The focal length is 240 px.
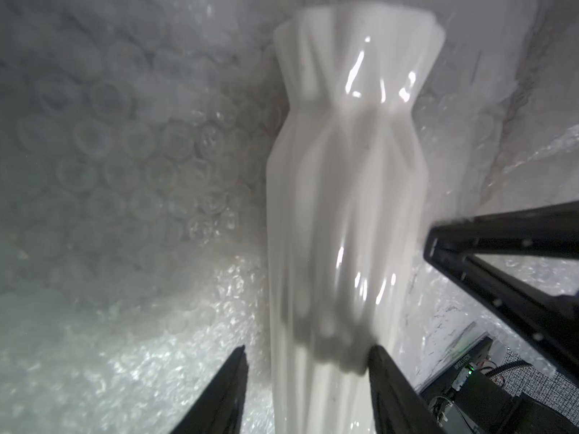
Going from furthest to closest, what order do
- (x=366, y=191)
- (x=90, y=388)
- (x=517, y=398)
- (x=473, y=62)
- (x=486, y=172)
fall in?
(x=517, y=398), (x=486, y=172), (x=473, y=62), (x=90, y=388), (x=366, y=191)

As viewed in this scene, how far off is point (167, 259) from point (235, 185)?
3.8 centimetres

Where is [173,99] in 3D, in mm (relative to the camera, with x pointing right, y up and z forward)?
(-37, 36, 81)

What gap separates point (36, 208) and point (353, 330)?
103 mm

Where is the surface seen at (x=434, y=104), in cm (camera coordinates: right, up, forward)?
(8.8, 6.3, 14.3)

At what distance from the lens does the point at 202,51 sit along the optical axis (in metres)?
0.080

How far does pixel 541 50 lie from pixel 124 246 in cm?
29.8

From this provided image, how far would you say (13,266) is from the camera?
7.5 centimetres

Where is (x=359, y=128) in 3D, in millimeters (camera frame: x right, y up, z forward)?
(21, 24, 71)

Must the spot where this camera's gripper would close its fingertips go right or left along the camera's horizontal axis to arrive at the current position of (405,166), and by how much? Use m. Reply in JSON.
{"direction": "right", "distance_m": 0.033}

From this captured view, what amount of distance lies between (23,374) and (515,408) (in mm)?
461

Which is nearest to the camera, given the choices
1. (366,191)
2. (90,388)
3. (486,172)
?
(366,191)

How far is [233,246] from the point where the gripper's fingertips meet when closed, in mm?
51

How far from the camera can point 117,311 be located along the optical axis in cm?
9.4

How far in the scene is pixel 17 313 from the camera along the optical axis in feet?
0.262

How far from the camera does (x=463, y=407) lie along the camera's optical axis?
0.334m

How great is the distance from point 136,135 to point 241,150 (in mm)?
34

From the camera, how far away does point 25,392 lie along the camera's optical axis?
0.088 meters

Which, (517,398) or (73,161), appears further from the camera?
(517,398)

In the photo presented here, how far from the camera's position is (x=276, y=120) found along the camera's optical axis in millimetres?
99

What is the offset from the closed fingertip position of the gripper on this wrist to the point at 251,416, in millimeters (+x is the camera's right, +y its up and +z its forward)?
(-28, -70, 62)

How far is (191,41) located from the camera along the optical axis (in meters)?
0.078

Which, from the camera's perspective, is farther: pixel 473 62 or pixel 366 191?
pixel 473 62

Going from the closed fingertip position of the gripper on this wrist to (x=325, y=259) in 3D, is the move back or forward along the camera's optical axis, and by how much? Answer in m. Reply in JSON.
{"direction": "back", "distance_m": 0.018}

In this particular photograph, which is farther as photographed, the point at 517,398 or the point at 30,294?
the point at 517,398

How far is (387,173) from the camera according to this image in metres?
0.074

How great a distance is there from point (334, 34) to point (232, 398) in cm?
10.5
